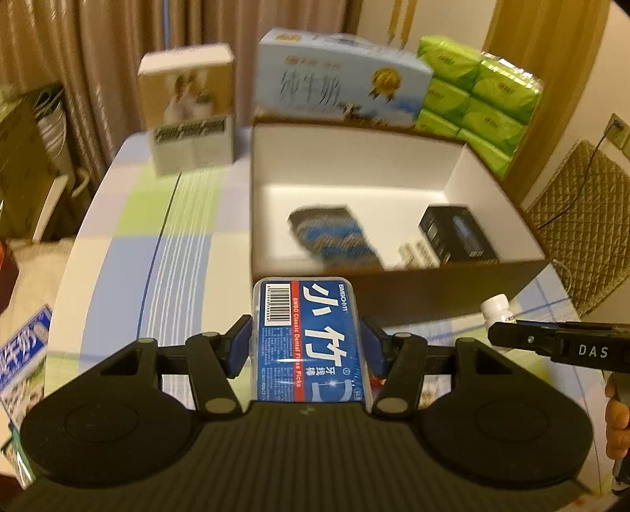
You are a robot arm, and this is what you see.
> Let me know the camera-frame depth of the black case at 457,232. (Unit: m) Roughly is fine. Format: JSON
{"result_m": 0.37}
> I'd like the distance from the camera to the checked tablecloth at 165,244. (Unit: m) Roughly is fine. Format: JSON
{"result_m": 0.35}
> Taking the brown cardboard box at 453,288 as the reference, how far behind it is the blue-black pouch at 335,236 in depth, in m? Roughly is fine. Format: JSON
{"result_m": 0.09}
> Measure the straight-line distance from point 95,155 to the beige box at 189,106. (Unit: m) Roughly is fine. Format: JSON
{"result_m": 1.26}
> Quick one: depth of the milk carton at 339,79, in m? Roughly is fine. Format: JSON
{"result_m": 0.40}
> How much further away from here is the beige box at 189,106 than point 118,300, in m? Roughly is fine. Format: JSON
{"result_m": 0.07}
